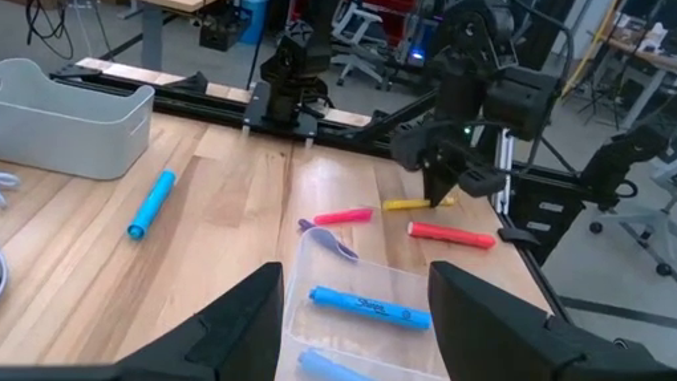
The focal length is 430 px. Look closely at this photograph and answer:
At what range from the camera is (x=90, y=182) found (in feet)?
1.683

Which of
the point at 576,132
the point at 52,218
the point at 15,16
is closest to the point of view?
the point at 52,218

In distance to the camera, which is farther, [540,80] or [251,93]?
[251,93]

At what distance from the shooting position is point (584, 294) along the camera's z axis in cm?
209.9

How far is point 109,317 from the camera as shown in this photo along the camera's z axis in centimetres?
35.9

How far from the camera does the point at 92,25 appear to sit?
2.900 meters

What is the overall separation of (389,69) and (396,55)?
178 mm

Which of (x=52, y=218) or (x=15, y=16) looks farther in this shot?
(x=15, y=16)

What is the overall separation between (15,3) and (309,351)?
178.41 inches

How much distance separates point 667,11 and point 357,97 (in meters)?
3.185

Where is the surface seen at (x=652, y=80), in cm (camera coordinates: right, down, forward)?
(304.7, -106.8, 432.1)

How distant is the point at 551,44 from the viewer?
26.88 inches

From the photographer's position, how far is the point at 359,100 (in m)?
3.770

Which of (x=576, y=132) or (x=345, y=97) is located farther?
(x=576, y=132)

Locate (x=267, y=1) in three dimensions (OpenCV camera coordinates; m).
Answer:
(-0.623, -1.638, 3.780)

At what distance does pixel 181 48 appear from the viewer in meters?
3.257

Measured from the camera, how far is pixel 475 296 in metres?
0.084

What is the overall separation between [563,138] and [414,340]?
3.796 meters

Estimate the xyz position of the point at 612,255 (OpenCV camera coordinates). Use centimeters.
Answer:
(157.5, 37.6, 250.7)

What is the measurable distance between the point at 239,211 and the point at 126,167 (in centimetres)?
15.7

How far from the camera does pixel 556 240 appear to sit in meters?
0.855

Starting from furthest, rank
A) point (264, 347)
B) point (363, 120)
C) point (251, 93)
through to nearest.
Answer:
point (363, 120) → point (251, 93) → point (264, 347)

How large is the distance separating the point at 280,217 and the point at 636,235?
9.852ft
